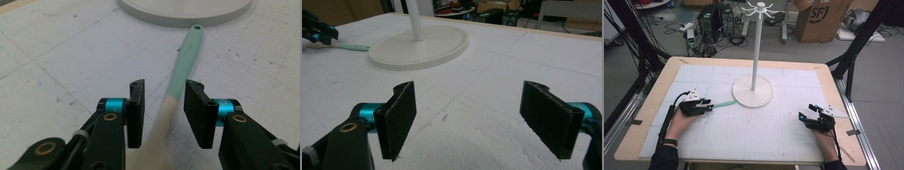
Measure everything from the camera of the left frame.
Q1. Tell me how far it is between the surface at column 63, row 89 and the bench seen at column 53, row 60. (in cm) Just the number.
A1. 4.4

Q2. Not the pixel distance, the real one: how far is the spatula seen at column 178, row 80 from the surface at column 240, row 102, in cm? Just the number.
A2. 5.2

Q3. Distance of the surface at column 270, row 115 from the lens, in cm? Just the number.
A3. 11.6

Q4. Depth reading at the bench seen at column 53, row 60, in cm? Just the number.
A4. 15.9

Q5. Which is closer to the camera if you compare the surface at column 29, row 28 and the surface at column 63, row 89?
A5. surface at column 63, row 89

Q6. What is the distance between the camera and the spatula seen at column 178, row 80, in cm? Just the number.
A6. 13.5

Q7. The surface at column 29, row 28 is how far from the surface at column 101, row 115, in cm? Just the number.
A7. 20.2

